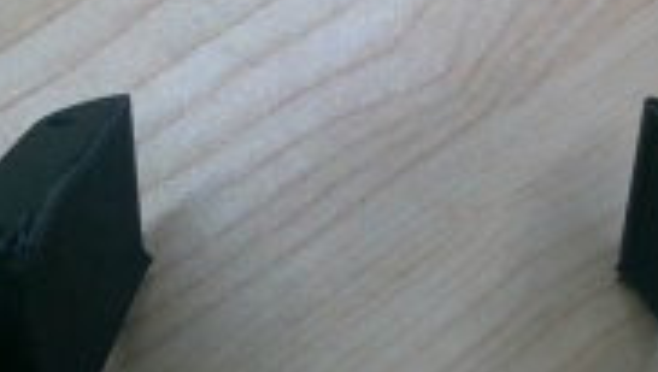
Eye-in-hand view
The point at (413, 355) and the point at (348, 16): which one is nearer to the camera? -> The point at (413, 355)
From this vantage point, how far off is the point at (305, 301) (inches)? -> About 4.1 inches
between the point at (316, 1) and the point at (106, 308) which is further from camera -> The point at (316, 1)
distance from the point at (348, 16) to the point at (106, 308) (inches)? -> About 2.5 inches
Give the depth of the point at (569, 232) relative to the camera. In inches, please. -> About 4.3 inches
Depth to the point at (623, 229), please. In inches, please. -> About 4.3 inches
